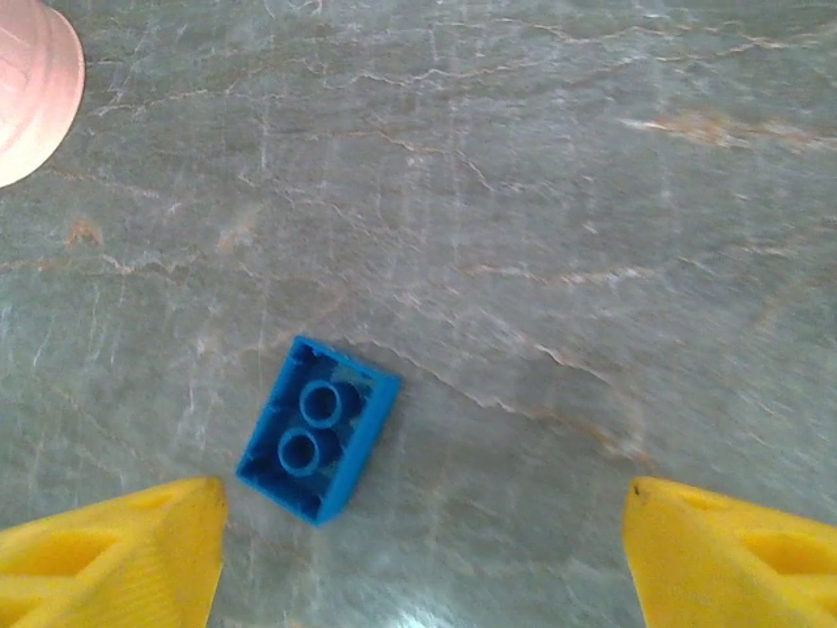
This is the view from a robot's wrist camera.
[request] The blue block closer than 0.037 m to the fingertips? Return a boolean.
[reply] false
